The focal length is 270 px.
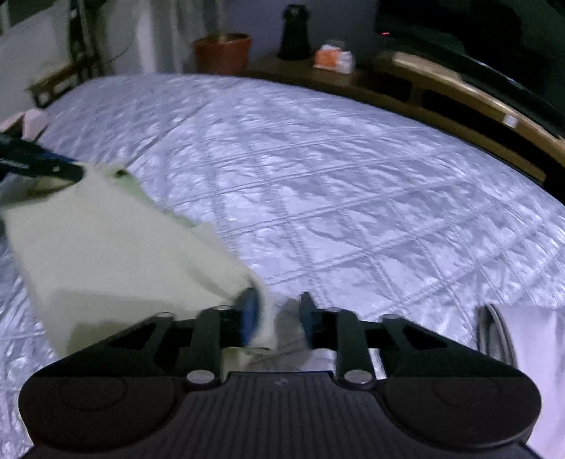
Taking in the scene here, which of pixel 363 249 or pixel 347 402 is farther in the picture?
pixel 363 249

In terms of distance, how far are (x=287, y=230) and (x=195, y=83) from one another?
382 millimetres

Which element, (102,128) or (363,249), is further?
(102,128)

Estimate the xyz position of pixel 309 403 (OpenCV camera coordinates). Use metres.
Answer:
(0.006, 0.036, 0.047)

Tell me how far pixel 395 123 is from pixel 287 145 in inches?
7.04

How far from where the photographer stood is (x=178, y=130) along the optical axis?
1.061 ft

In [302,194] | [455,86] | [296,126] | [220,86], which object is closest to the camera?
[302,194]

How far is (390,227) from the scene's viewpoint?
0.751 ft

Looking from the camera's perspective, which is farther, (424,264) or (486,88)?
(486,88)

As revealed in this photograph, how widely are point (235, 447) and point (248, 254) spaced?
17.6 cm

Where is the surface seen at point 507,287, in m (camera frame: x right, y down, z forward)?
(0.223, 0.054, 0.189)

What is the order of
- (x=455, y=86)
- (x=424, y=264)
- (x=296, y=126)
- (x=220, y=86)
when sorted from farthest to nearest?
(x=455, y=86)
(x=220, y=86)
(x=296, y=126)
(x=424, y=264)

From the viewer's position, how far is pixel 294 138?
0.310 metres

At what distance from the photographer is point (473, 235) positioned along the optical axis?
22.6cm

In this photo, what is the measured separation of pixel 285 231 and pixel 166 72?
4.035 feet

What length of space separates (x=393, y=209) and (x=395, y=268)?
0.067 m

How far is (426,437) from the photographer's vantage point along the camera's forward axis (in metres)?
0.032

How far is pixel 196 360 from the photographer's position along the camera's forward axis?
62 millimetres

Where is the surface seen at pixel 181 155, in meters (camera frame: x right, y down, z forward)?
(-0.118, -0.087, 0.289)

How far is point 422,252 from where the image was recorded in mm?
213

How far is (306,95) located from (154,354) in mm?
417

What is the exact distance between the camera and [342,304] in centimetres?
18.3

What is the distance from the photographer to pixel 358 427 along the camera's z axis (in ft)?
0.127
